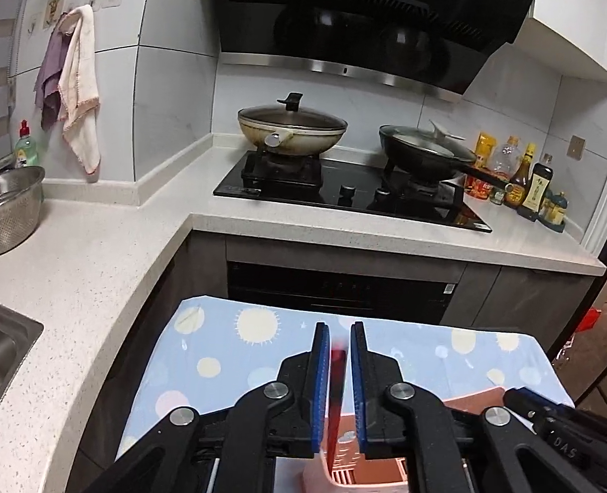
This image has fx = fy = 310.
Q1. In this picture, how far from the camera is the pink utensil basket near (364, 492), in centimeters? Tell me briefly.
A1. Looks like 16.8 cm.

Q2. Estimate the distance from the camera to pixel (513, 15). Use centimeters. Tell me briefly.
A2. Estimated at 53.1 cm.

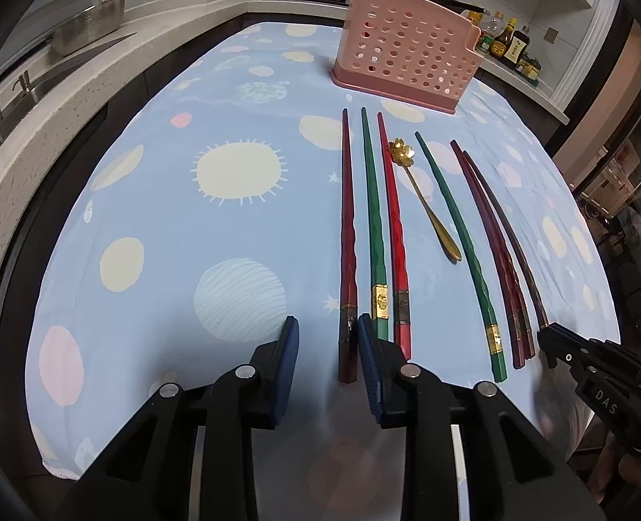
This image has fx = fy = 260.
Q3. In this picture, how far from the camera is the blue tablecloth near (178, 234), in centimeters? Tell me briefly.
A3. Looks like 13.9 cm.

Q4. Estimate the distance from the camera to pixel (198, 78). Use centimeters. Tell me briefly.
A4. Estimated at 22.8 cm.

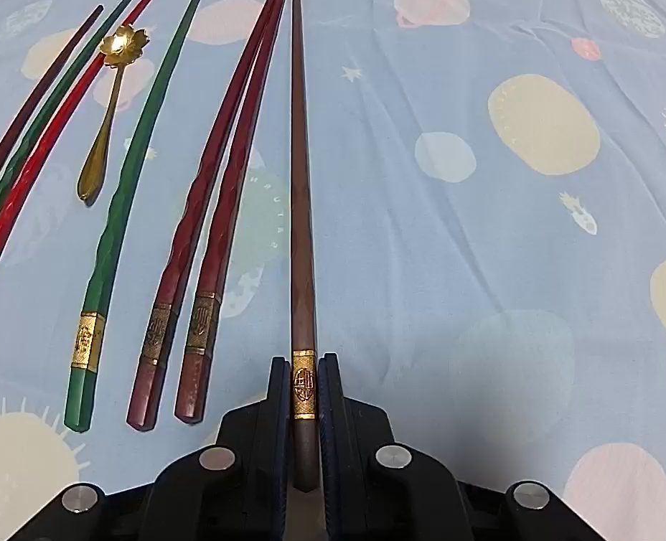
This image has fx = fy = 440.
Q5. In this picture, how far from the camera is pixel (645, 334), in centimeters? Tell me briefly.
A5. Looks like 12.2 cm.

Q6. Estimate the distance from the camera to the brown chopstick near (299, 181). Use centimeters. Tell me briefly.
A6. Estimated at 15.6 cm.

